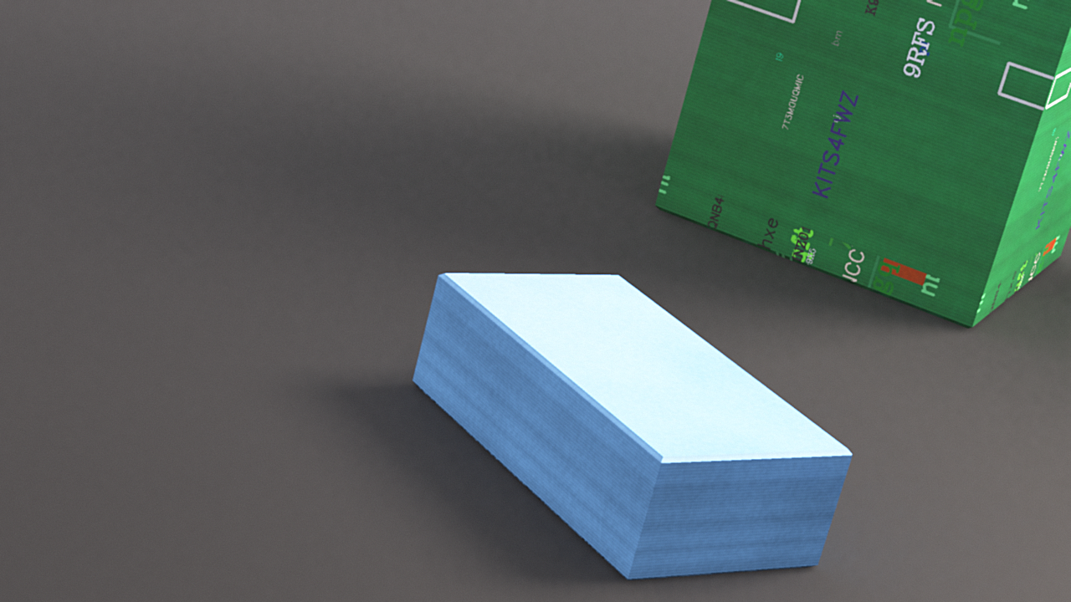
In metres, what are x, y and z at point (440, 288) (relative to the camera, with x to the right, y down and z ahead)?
(-0.014, -0.002, 0.374)

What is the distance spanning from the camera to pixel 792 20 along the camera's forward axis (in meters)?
0.472

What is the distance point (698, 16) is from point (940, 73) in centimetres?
20.4

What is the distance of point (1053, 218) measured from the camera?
1.659 feet

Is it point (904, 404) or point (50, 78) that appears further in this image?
point (50, 78)

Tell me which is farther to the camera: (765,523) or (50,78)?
(50,78)

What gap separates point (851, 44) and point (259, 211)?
0.117 meters

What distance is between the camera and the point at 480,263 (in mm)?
439

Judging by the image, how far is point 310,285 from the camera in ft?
1.342

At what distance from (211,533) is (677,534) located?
0.207ft

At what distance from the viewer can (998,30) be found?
1.493 ft

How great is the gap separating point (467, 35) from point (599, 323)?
8.87 inches

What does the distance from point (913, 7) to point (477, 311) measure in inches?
5.36

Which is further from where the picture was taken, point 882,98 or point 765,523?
point 882,98

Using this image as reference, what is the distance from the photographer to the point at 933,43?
0.461 meters

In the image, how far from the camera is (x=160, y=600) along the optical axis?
0.983 feet

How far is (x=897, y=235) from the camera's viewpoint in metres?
0.472

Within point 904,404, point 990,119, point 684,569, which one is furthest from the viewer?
point 990,119

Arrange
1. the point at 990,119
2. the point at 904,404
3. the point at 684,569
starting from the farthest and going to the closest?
the point at 990,119 > the point at 904,404 > the point at 684,569

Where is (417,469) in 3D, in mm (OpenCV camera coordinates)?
(-17, 24, 352)

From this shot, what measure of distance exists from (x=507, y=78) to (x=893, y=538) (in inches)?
8.43

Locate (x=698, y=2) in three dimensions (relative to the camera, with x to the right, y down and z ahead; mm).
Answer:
(44, -82, 677)

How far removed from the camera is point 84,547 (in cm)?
30.8
